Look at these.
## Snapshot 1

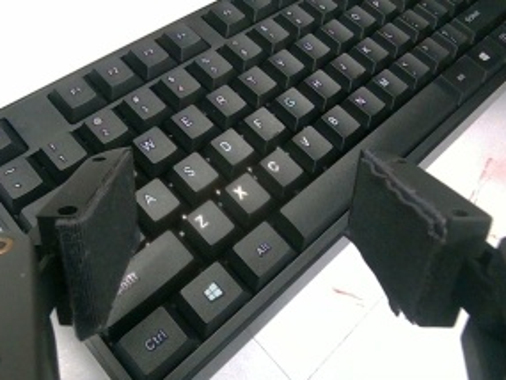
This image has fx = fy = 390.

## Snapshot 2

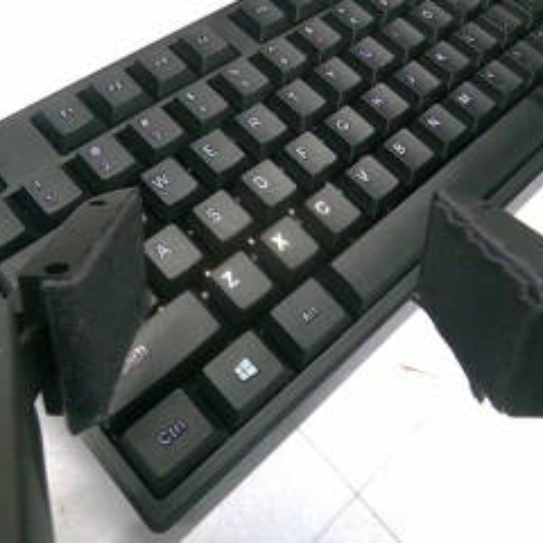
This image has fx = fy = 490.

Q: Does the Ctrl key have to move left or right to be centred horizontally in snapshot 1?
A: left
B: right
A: B
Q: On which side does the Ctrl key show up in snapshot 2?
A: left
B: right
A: A
